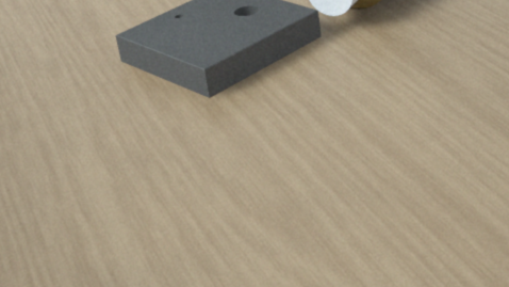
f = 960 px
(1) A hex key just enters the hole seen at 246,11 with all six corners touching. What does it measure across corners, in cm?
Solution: ~1.5 cm
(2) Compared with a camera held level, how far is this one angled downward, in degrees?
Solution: ~31°
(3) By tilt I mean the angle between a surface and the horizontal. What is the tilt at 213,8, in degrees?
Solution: ~0°
